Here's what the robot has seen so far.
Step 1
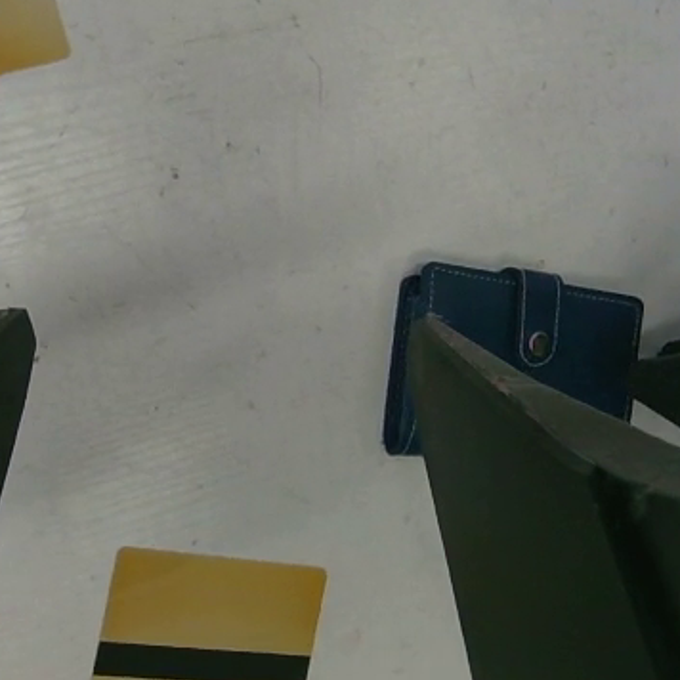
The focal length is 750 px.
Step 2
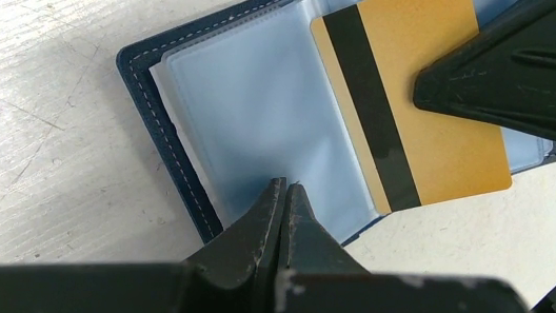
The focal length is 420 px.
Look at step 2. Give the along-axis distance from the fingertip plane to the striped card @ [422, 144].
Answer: about 1.6 cm
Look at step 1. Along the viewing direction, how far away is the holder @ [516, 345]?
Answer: about 29.9 cm
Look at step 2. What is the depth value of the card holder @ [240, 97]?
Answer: about 13.6 cm
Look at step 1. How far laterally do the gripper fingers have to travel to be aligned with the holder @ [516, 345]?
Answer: right 11.3 cm
